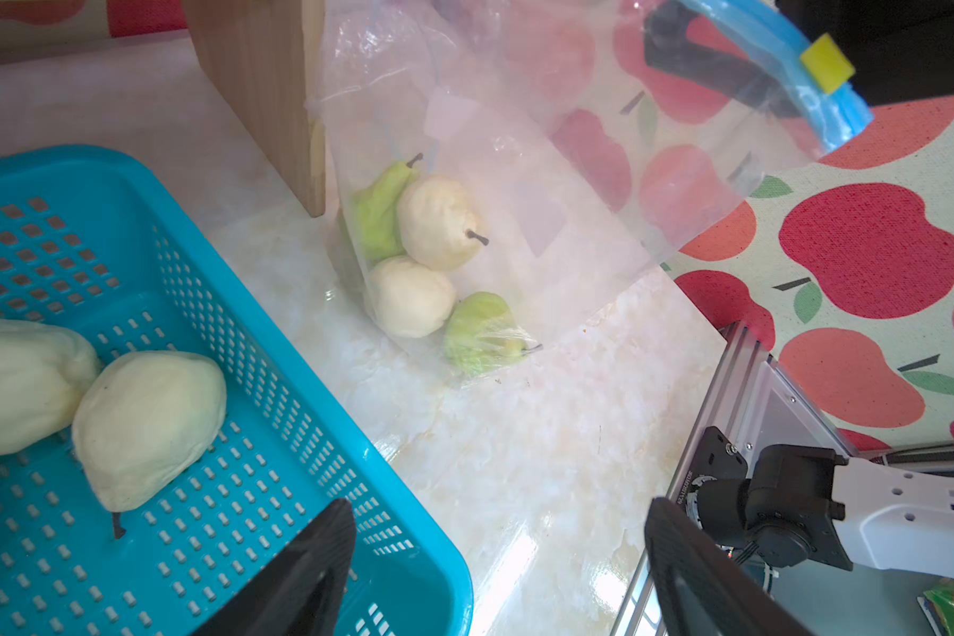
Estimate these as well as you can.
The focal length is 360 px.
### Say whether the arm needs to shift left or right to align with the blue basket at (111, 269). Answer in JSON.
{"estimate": "left"}

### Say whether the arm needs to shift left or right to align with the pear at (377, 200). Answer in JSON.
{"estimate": "left"}

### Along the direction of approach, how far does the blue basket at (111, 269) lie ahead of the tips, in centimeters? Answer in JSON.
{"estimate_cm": 17.5}

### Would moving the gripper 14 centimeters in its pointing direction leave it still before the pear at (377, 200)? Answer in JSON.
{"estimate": true}

